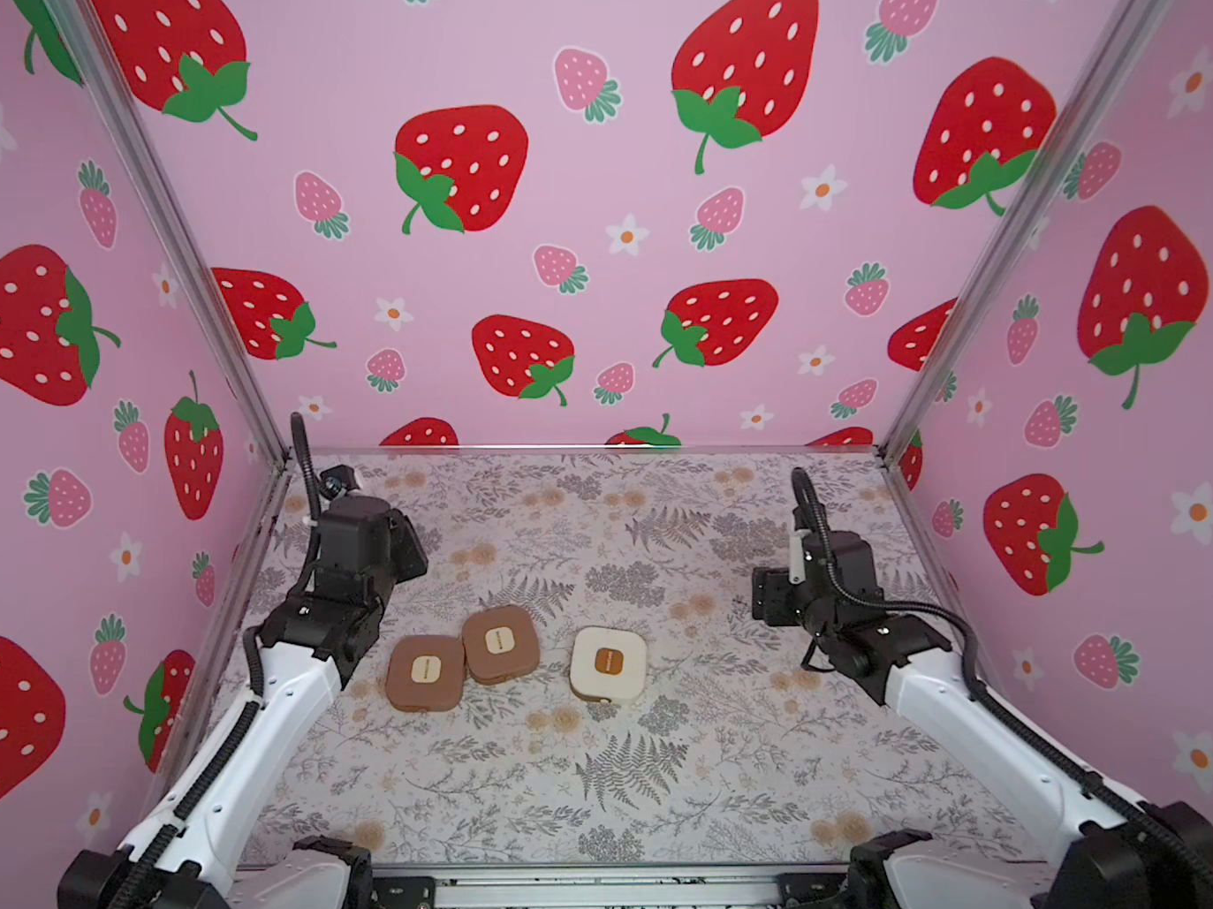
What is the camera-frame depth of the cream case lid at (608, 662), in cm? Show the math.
Edges: (570, 662), (646, 662)
True size: about 11.3 cm
Size in pixels = 646 - 570 = 76 px
Focal length: about 640 px
Distance from the camera = focal length * true size / size in pixels = 640 * 11.3 / 76 = 95.2 cm
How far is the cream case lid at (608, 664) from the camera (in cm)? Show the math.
Edges: (608, 627), (608, 700)
True size: about 10.5 cm
Size in pixels = 700 - 627 = 73 px
Distance from the camera = focal length * true size / size in pixels = 640 * 10.5 / 73 = 92.1 cm
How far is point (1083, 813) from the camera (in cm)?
42.8
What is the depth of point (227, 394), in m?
1.11
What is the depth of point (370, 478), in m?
1.19
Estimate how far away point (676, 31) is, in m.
0.76
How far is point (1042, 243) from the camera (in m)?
0.91
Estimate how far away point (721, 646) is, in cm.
97.6
